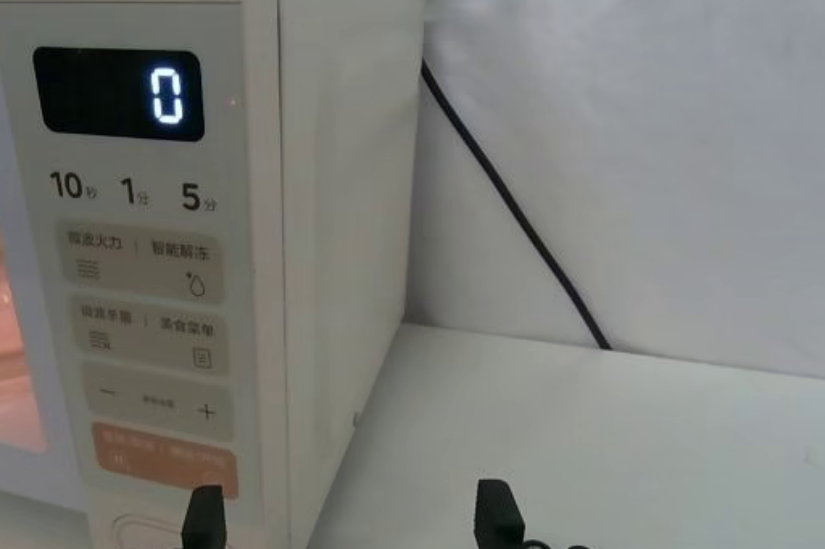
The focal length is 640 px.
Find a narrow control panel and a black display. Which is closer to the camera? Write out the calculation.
Narrow control panel: at (136, 272), depth ≈ 20.1 cm
Black display: at (118, 95), depth ≈ 17.7 cm
Depths: 17.7 < 20.1
Answer: black display
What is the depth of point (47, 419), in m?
0.24
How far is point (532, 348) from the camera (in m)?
0.49
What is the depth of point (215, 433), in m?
0.22
